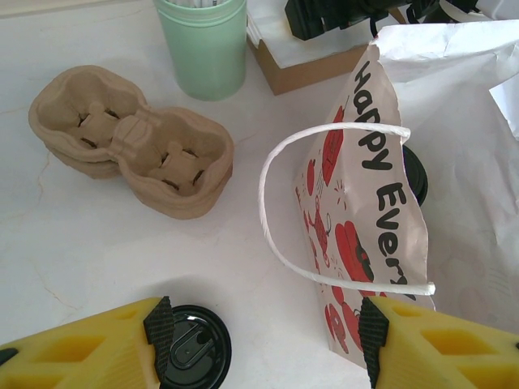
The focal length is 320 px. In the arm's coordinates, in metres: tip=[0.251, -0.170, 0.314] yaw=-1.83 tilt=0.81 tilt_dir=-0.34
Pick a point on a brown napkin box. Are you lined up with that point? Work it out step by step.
Brown napkin box: pixel (304, 68)
Going straight down, the gripper lands at: (243, 312)
Gap right in the picture: about 0.079 m
Gap up in the picture: about 0.316 m
Picture right, in the arm's axes = (cos(yaw), sin(yaw)) = (cos(-1.83), sin(-1.83)) = (-0.256, -0.967)
Picture up, in the arm's axes = (-sin(yaw), cos(yaw)) = (0.967, -0.256)
Move = gap right * picture right + gap up * picture up = 0.079 * (-0.256, -0.967) + 0.316 * (0.967, -0.256) = (0.285, -0.157) m
Target = tip + move = (0.251, -0.170) + (0.285, -0.157) = (0.536, -0.327) m
Length of the move = sqrt(0.285^2 + (-0.157)^2) = 0.325 m
Lined up (within 0.02 m)? 0.325 >= 0.02, so no
